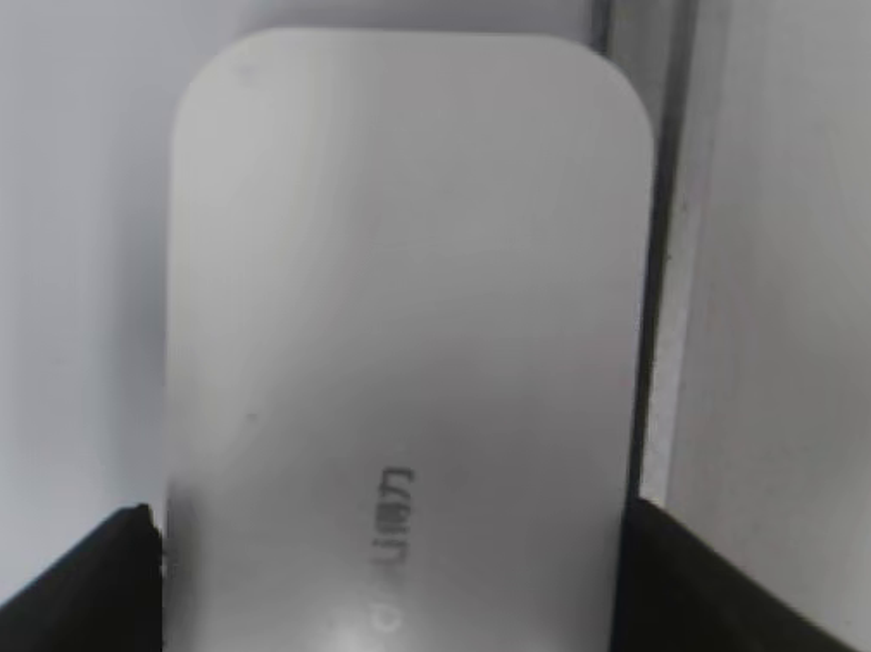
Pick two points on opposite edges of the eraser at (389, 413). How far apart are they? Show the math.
Physical size ~ 6.0 cm
Edges: (167, 412), (631, 416)
Apparent size = sqrt((631 - 167)**2 + (416 - 412)**2) = 464 px
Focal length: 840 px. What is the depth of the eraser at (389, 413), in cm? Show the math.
Distance = focal length * physical size / apparent size = 840 * 6.0 / 464 = 10.9 cm
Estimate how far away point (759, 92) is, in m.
0.14
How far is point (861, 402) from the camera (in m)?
0.14
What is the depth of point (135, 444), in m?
0.14
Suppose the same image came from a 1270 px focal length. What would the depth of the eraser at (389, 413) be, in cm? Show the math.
Distance = focal length * physical size / apparent size = 1270 * 6.0 / 464 = 16.4 cm
